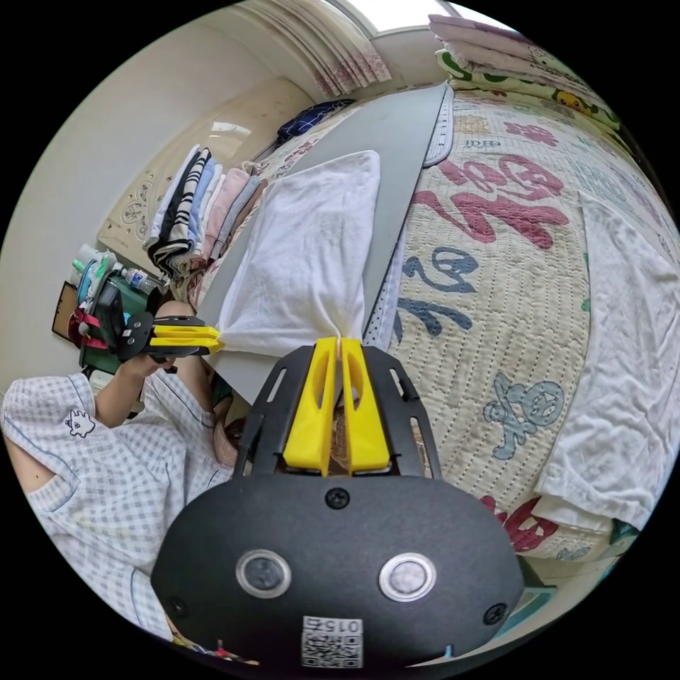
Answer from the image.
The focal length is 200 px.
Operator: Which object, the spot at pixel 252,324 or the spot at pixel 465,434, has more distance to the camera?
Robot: The spot at pixel 252,324
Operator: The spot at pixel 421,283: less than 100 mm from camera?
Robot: No
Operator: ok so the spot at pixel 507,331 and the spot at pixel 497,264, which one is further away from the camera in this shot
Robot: The spot at pixel 497,264
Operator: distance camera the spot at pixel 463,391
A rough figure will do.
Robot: 147 mm
